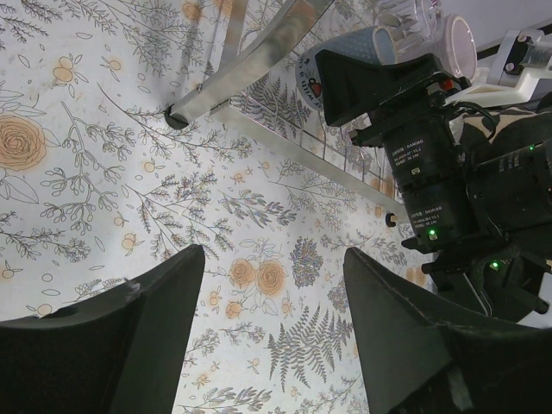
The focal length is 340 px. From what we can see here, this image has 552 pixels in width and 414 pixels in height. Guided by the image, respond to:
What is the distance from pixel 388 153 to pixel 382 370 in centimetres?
24.4

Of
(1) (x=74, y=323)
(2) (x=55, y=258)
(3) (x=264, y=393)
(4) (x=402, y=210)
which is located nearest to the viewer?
(1) (x=74, y=323)

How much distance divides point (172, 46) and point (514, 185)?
1.031 ft

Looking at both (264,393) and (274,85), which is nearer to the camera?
(264,393)

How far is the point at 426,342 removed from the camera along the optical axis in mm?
67

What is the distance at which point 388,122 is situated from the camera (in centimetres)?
28.7

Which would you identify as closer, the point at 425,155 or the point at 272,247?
the point at 425,155

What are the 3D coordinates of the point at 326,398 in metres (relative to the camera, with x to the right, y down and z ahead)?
(0.062, 0.238, 0.425)

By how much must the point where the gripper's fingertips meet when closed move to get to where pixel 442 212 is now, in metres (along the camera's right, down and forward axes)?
(0.142, -0.018, 0.129)

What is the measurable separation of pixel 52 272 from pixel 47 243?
0.86 inches

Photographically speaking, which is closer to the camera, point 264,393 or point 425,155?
point 425,155

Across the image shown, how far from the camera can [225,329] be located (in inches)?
13.21

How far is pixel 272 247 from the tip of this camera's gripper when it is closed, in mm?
235

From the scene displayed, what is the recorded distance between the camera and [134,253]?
0.925 feet

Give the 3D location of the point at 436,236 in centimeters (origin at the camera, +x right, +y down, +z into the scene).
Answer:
(13.7, 2.2, 28.7)

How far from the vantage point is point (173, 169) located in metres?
0.31

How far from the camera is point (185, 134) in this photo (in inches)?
12.61

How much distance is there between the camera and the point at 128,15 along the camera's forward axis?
11.47 inches

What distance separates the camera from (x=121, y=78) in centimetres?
28.4

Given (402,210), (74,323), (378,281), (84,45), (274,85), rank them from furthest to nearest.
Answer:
1. (402,210)
2. (274,85)
3. (84,45)
4. (378,281)
5. (74,323)

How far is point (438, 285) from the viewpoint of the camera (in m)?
0.30

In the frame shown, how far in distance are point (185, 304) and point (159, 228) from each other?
0.19m

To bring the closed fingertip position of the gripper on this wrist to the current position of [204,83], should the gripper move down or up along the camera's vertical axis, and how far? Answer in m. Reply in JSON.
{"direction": "up", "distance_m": 0.118}

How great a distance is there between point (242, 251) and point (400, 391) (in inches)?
11.13

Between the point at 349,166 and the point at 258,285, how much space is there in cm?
23.1

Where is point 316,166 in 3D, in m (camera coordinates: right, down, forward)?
(0.050, -0.059, 0.438)

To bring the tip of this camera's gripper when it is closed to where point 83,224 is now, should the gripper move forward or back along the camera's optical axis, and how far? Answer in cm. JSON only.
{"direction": "forward", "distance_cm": 10.9}
